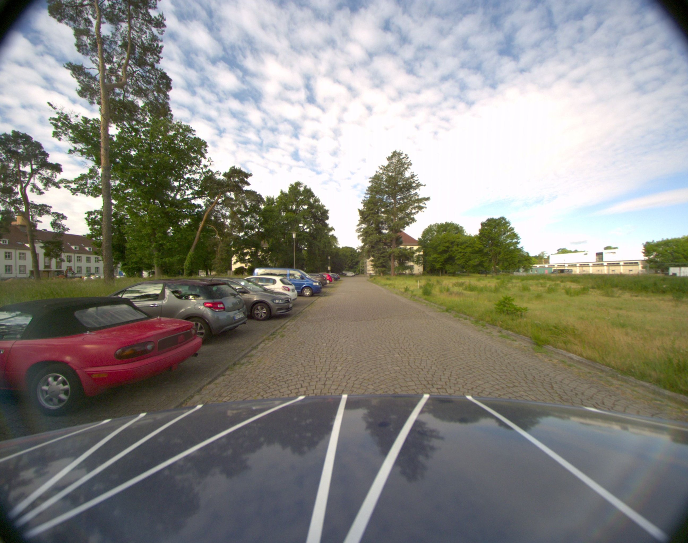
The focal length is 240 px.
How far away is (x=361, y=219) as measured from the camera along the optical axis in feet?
189

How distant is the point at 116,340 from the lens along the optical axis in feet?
10.5

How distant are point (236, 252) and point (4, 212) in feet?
101

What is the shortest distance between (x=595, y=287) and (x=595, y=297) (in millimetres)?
3654

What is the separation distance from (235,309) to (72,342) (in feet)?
10.2

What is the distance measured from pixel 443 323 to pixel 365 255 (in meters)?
53.2

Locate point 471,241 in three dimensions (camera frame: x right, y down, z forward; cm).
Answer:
(2836, -743, 5419)

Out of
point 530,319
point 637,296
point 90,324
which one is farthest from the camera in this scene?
point 637,296

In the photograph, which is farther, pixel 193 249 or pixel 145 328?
pixel 193 249

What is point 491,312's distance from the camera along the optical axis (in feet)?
27.4

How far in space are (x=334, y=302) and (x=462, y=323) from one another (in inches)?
273

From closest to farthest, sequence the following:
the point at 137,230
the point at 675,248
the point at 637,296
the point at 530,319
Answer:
1. the point at 530,319
2. the point at 637,296
3. the point at 137,230
4. the point at 675,248

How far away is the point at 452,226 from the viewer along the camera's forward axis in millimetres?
76420

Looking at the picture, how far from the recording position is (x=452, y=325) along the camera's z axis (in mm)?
8059

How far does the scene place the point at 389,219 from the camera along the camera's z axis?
52372mm

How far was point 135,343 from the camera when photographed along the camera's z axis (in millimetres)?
3170

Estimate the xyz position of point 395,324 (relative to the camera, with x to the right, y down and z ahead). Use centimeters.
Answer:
(167, 165, 798)

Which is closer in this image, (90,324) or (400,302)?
(90,324)

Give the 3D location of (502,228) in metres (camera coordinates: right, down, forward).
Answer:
(27.82, -8.00, 42.70)

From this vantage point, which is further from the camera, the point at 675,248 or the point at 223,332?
the point at 675,248

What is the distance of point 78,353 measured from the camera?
109 inches

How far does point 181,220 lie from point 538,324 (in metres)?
45.5

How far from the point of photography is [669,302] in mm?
10810
